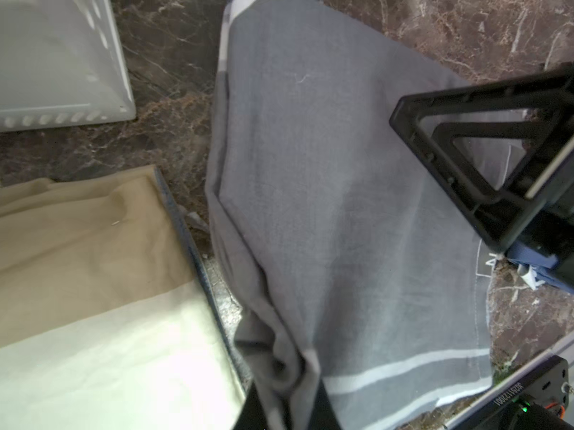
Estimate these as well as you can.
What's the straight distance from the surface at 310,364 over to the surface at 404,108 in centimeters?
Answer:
12 cm
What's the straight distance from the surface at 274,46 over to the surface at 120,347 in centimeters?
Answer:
18 cm
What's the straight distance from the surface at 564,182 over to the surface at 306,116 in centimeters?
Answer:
11 cm
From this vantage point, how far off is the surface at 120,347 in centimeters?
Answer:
13 cm
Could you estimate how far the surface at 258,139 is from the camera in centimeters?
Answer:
14 cm
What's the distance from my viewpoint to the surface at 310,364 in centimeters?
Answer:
8 cm
